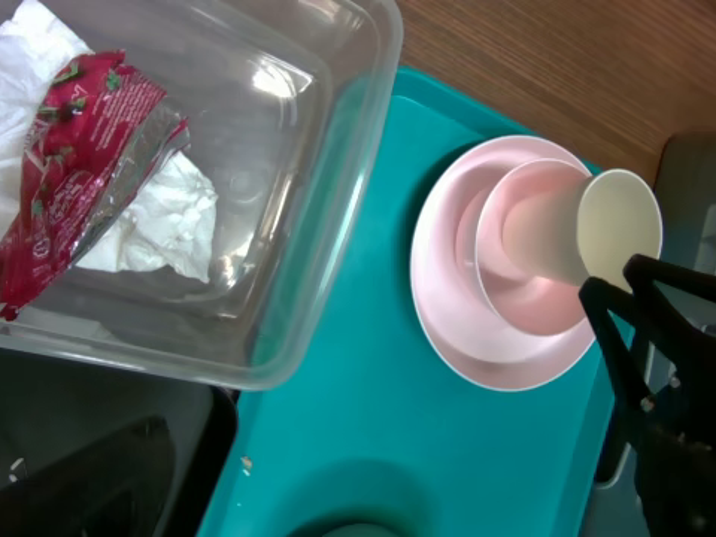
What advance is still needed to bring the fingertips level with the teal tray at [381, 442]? 183 millimetres
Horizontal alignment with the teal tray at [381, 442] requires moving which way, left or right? left
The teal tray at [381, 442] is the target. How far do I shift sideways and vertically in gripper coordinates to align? left by 19 millimetres; down by 188 millimetres
